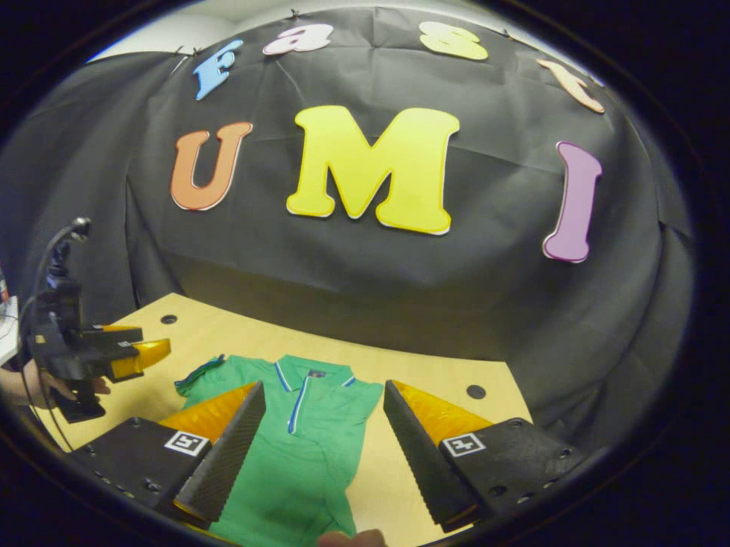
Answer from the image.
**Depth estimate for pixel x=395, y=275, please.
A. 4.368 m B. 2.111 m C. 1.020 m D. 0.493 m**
D. 0.493 m

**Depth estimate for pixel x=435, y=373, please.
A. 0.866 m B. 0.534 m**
B. 0.534 m

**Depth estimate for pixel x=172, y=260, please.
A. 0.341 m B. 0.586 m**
B. 0.586 m

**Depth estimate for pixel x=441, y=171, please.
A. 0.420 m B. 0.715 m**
A. 0.420 m

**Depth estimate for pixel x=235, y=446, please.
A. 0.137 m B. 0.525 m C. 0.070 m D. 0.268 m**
C. 0.070 m

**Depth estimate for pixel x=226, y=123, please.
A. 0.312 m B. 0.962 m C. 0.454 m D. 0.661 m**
C. 0.454 m

